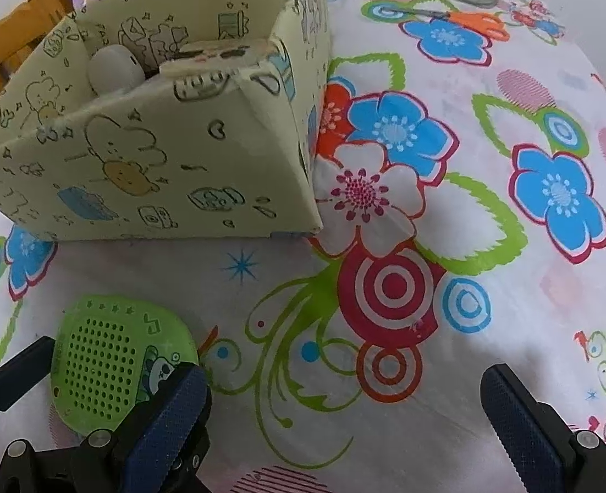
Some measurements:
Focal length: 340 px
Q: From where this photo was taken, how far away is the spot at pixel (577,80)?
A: Roughly 21.1 cm
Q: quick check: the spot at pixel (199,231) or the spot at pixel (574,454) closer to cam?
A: The spot at pixel (574,454)
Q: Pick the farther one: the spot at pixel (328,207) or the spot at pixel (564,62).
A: The spot at pixel (564,62)
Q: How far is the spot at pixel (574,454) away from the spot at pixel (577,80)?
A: Roughly 32.7 cm
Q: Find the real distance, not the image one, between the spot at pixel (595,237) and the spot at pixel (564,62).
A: Roughly 20.9 cm
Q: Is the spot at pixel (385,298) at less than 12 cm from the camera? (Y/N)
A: N
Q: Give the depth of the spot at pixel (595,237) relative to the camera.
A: Roughly 15.0 cm
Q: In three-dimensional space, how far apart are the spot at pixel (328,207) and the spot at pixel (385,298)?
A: Roughly 5.7 cm
